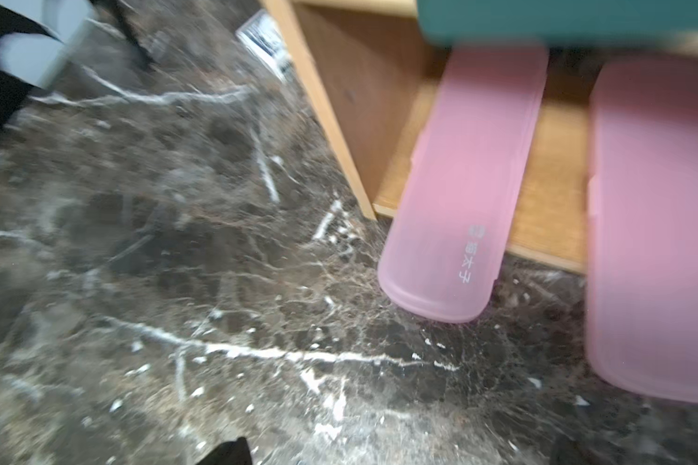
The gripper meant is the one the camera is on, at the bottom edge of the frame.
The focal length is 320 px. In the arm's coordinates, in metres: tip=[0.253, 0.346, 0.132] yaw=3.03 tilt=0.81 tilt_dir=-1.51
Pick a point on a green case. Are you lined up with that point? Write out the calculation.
Green case: pixel (564, 5)
Going straight down, the gripper lands at: (431, 415)
Error right in the image ≈ 0.051 m
Error up in the image ≈ 0.105 m
Image right, in the arm's axes = (cos(yaw), sin(yaw)) = (cos(3.03), sin(3.03)) = (-0.994, 0.111)
Image up, in the arm's axes = (-sin(yaw), cos(yaw)) = (-0.111, -0.994)
Move = error right * image right + error up * image up = 0.051 * (-0.994, 0.111) + 0.105 * (-0.111, -0.994) = (-0.062, -0.099) m
New position = tip + move = (0.253, 0.346) + (-0.062, -0.099) = (0.191, 0.247) m
Distance to move = sqrt((-0.062)^2 + (-0.099)^2) = 0.117 m
Lined up (within 0.02 m)? 0.117 >= 0.02, so no
